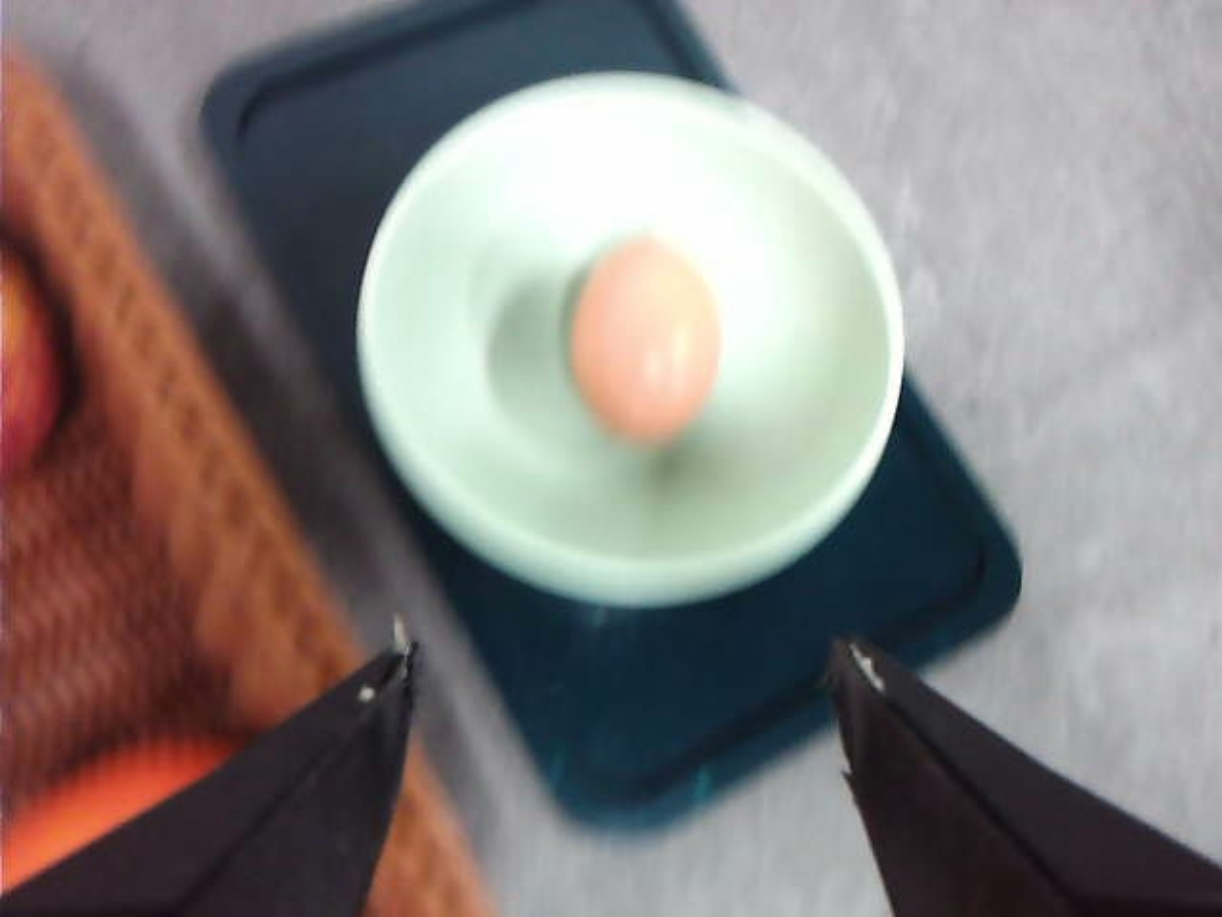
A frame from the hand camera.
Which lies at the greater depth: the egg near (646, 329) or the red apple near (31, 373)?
The egg
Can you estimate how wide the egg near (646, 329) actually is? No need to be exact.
0.05 m
